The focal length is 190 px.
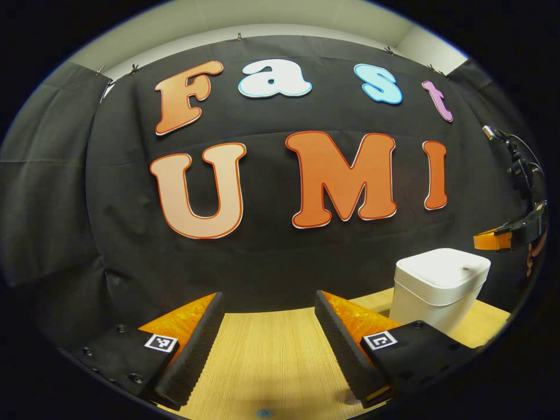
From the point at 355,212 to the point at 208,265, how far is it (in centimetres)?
52.7

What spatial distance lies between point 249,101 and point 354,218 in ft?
1.872

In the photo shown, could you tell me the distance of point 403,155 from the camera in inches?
21.97

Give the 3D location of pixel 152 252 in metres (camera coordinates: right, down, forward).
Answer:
(-0.458, 0.176, 0.546)

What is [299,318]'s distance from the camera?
0.558 meters

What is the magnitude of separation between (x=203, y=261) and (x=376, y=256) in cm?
60.8

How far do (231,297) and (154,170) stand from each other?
57.5 centimetres

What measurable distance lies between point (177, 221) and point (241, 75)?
651mm

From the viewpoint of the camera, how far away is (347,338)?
0.070 metres

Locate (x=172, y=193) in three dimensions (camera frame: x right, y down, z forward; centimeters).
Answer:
(-34.9, -6.3, 53.5)

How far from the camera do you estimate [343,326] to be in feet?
0.271

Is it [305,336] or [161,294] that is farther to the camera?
[161,294]

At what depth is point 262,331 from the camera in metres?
0.504

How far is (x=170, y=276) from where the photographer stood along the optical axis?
560mm

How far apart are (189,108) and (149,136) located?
19.2cm

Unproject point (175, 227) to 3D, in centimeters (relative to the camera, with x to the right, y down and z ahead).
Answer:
(-34.1, 6.4, 54.4)

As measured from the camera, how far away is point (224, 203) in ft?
1.803

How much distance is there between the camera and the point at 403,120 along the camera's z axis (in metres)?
0.549

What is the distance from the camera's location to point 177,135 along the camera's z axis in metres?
0.524
